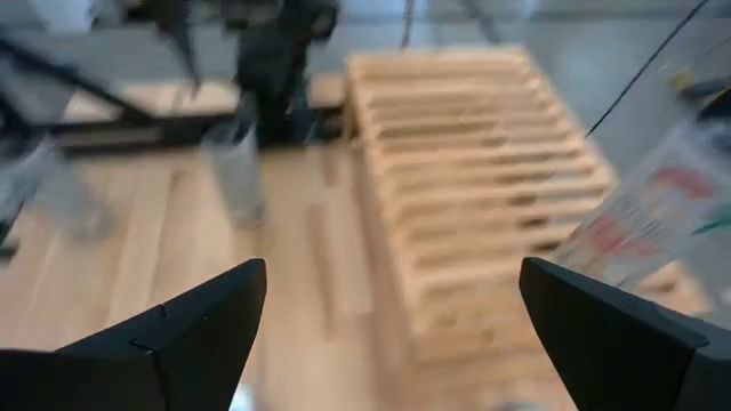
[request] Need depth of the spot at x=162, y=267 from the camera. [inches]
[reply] 18.7 inches
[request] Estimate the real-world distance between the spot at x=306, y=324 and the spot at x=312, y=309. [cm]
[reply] 2.0 centimetres
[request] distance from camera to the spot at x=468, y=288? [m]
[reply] 0.303 metres
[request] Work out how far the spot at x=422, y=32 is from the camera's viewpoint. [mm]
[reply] 2490 millimetres
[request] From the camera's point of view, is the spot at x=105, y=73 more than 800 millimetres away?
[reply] yes
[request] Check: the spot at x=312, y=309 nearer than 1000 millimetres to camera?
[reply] yes
